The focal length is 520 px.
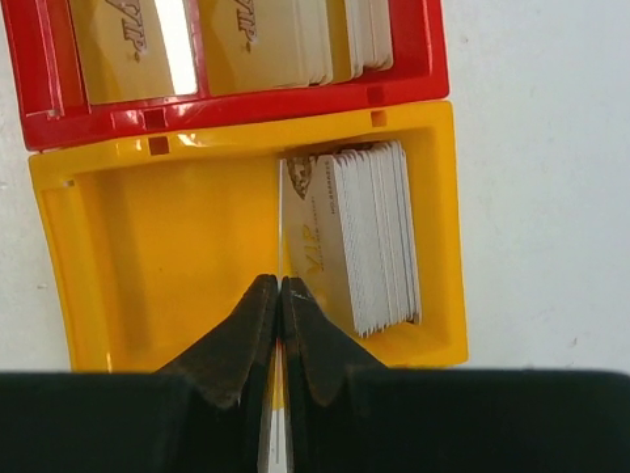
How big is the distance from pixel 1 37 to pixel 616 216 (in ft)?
1.241

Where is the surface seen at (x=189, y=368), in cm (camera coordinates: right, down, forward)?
(-2.0, 2.1, 8.3)

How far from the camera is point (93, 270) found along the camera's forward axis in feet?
0.722

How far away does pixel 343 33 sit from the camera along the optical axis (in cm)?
23.6

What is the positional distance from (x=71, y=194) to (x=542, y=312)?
29.3 cm

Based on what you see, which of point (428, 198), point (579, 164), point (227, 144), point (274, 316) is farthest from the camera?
point (579, 164)

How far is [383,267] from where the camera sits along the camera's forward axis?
24.9 cm

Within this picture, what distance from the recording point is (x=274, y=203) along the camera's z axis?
0.926 feet

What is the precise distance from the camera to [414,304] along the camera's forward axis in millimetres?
256

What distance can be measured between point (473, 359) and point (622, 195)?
0.489 feet

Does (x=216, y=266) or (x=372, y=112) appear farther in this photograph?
(x=216, y=266)

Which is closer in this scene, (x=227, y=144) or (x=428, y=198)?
(x=227, y=144)

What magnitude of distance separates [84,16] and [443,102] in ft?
0.568

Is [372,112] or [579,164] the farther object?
[579,164]

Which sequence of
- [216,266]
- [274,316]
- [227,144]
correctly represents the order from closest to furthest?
[274,316], [227,144], [216,266]

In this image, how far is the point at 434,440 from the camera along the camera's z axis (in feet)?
0.105

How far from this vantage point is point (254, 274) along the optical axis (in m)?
0.285

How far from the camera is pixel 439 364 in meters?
0.241

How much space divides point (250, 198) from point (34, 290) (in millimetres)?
120

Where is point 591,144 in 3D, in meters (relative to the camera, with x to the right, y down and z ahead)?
(0.178, -0.059, 0.338)

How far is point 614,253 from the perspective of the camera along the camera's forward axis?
0.356m

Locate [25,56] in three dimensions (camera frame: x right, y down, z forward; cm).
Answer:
(-12.1, -7.5, 20.6)

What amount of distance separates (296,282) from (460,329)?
0.415ft
